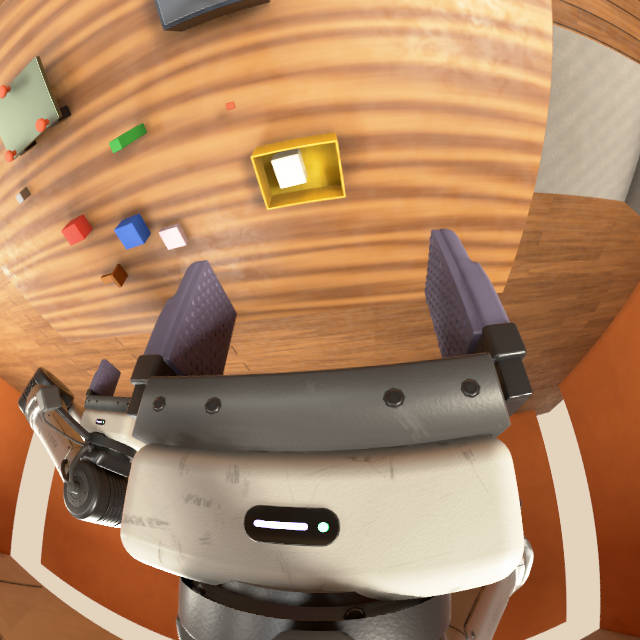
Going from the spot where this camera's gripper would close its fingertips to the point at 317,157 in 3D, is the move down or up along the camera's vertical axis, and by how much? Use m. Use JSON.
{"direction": "up", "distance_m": 0.212}

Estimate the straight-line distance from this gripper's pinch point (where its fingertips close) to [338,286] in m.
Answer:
0.457

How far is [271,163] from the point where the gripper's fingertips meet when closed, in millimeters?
335

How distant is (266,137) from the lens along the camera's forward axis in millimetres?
354

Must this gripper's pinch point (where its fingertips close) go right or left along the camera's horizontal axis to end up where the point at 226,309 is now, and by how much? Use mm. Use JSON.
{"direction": "left", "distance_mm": 46}

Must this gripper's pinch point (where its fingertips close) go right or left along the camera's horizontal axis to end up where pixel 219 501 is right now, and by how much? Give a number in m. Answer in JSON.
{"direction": "left", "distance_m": 0.022}

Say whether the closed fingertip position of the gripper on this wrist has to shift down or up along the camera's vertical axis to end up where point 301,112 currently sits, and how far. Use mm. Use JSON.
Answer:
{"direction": "up", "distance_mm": 258}

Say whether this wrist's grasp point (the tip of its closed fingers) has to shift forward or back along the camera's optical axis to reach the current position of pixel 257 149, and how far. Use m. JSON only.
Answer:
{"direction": "forward", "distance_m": 0.223}

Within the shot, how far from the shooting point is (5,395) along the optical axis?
312.6 cm

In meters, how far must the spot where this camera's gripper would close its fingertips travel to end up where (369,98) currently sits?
0.333

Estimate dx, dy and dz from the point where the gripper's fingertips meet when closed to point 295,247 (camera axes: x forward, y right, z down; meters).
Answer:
(0.379, -0.044, -0.108)

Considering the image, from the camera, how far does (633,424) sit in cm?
147.8

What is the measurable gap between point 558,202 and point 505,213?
1196mm

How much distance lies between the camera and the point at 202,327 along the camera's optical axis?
113mm

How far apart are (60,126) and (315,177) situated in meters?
0.453

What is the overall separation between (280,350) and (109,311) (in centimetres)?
149.6

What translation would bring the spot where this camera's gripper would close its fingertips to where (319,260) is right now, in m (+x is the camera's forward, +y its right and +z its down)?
(0.402, -0.001, -0.089)

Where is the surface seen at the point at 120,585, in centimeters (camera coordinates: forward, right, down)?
(248.7, -311.3, 414.3)

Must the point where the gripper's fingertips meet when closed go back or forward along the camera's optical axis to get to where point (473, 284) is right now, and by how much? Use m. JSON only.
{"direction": "back", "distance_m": 0.044}

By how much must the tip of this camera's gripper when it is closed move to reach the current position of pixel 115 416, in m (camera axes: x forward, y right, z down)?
(0.141, -0.236, 0.131)
